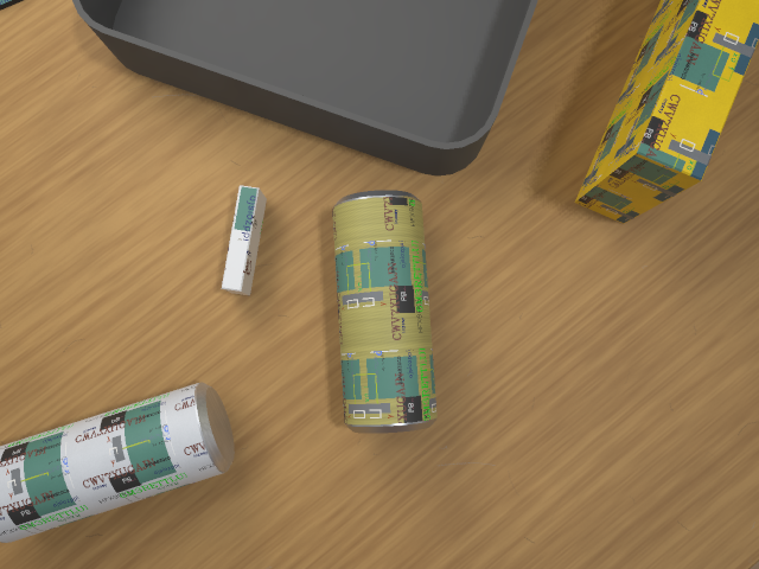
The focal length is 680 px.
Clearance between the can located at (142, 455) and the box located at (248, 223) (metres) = 0.055
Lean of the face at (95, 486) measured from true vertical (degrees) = 66
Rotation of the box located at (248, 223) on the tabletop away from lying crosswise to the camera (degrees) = 82
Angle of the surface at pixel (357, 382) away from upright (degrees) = 49
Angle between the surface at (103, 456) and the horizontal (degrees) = 7
